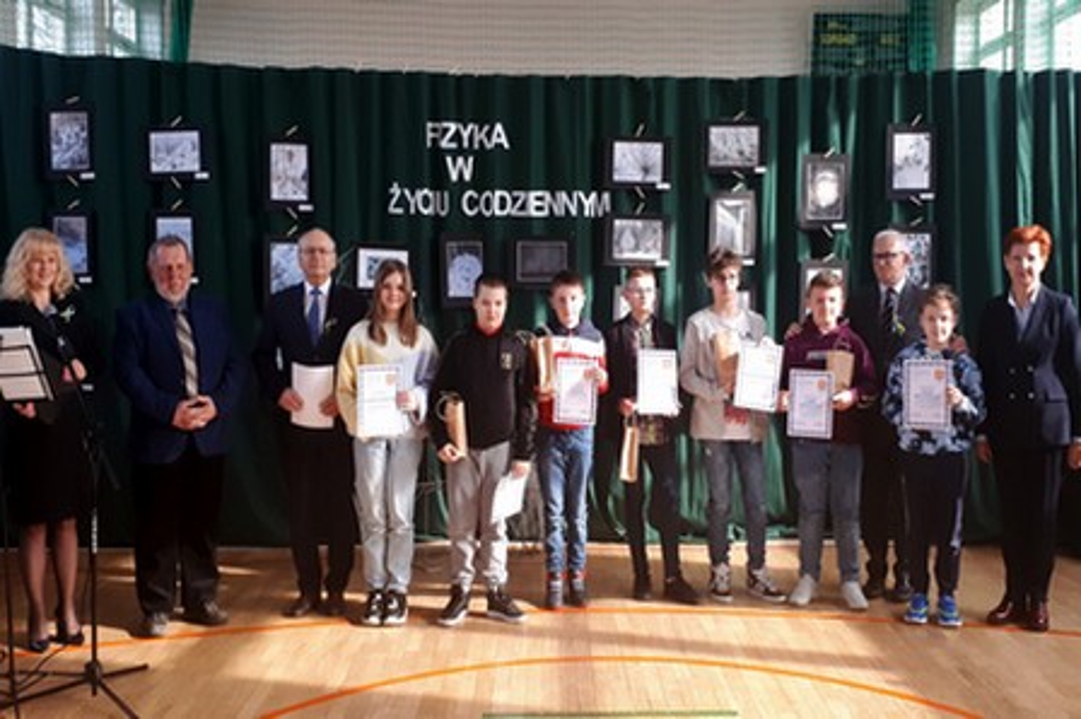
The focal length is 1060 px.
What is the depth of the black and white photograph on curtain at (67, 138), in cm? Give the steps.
Edge pixels: (67, 109), (70, 174)
Real span: about 36.3 cm
Span in the image = sqrt((70 - 67)^2 + (174 - 109)^2) = 65 px
Depth = focal length * real span / span in the image = 1060 * 36.3 / 65 = 592.0 cm
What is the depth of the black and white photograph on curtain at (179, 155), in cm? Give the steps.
Edge pixels: (148, 152), (202, 152)
Real span: about 30.1 cm
Span in the image = 202 - 148 = 54 px
Depth = focal length * real span / span in the image = 1060 * 30.1 / 54 = 590.9 cm
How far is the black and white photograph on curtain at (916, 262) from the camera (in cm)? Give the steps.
Edge pixels: (914, 229), (925, 287)
Real span: about 33.8 cm
Span in the image = sqrt((925 - 914)^2 + (287 - 229)^2) = 59 px
Depth = focal length * real span / span in the image = 1060 * 33.8 / 59 = 607.3 cm
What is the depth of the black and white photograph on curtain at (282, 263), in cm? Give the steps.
Edge pixels: (272, 240), (272, 294)
Real span: about 30.5 cm
Span in the image = 294 - 240 = 54 px
Depth = focal length * real span / span in the image = 1060 * 30.5 / 54 = 598.7 cm
